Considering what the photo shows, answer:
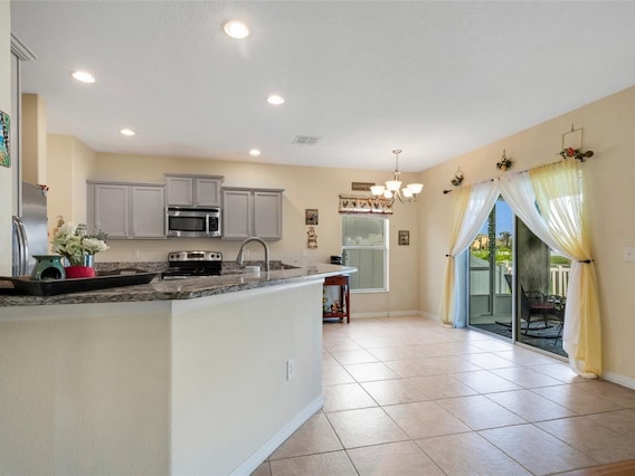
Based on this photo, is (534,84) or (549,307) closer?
(534,84)

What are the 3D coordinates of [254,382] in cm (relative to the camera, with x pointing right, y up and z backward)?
(-37, -84, -200)

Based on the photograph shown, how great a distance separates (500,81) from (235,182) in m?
4.01

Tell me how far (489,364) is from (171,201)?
15.5 ft

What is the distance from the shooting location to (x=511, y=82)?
3047 mm

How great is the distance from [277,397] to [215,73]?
2.54 meters

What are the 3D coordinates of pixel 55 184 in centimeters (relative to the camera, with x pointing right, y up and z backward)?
(-333, 67, -430)

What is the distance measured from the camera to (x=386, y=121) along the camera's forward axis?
394 centimetres

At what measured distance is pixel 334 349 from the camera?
4311mm

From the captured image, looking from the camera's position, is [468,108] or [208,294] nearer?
[208,294]

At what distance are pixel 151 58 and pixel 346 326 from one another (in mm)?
4427

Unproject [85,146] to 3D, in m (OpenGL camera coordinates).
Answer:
(-3.28, 1.28, -4.79)

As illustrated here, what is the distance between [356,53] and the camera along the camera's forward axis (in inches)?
101

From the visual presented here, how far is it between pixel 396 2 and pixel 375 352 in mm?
3508

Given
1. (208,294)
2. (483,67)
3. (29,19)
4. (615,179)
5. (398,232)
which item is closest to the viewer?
(208,294)

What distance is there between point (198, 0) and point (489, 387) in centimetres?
377

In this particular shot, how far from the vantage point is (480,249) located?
17.8ft

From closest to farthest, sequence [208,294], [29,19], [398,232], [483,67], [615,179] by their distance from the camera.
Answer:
[208,294], [29,19], [483,67], [615,179], [398,232]

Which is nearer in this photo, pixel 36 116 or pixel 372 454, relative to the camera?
pixel 372 454

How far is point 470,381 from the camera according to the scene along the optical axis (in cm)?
334

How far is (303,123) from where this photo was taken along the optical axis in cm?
402

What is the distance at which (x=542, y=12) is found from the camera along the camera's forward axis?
2151mm

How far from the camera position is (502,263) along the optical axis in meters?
5.01
